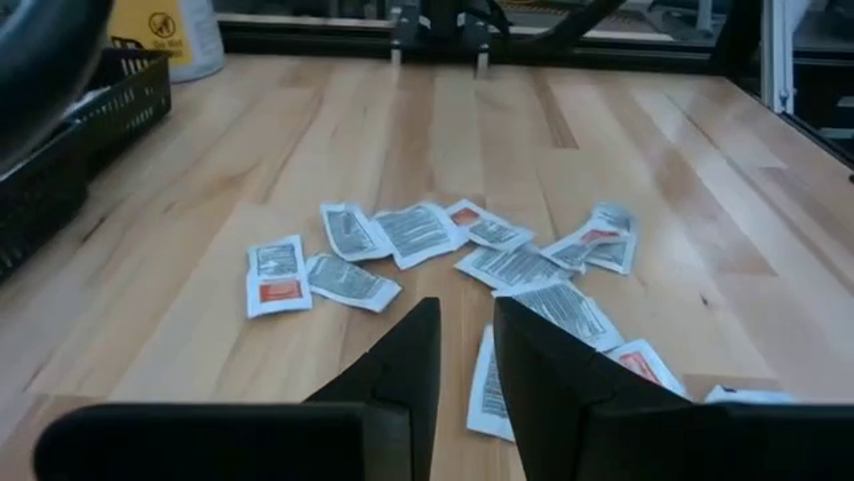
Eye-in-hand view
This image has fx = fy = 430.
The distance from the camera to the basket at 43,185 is 25 cm.
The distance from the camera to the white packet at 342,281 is 25 cm.
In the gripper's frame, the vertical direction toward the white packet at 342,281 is down.
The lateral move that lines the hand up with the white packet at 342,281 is 6 cm left.
